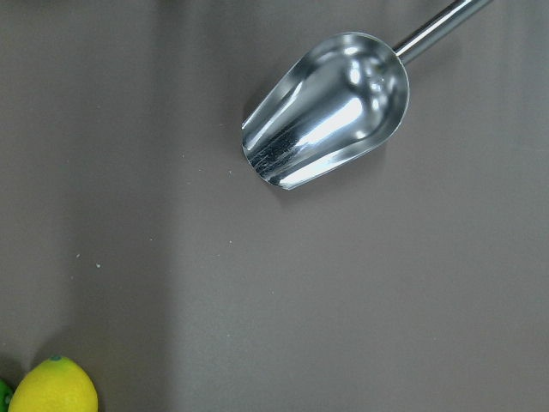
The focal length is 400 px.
Prompt: does the point at [395, 69] sit further than 6 inches away from the lens
Options: Yes | No
Response: Yes

Prompt: 6 inches: is the scoop at [330, 108] farther than that from the camera?
Options: Yes | No
Response: Yes

Prompt: Work out how far the scoop at [330, 108] is from the point at [106, 395].
Options: 7.9 inches | 12.8 inches
Response: 12.8 inches

Prompt: How far away from the viewer does the point at [445, 94] sit?
Options: 14.6 inches | 7.1 inches
Response: 14.6 inches

Prompt: What's the depth to the point at [298, 163]?
Options: 28.7 inches | 13.6 inches
Response: 13.6 inches

Prompt: Less than 30 inches between the lens and the point at [52, 379]?
Options: Yes | No
Response: Yes

Prompt: What distance is there between the point at [52, 379] and the point at [395, 69]?
Options: 14.6 inches | 9.9 inches
Response: 14.6 inches

Prompt: depth of the point at [106, 395]
Options: 14.1 inches | 8.7 inches
Response: 14.1 inches

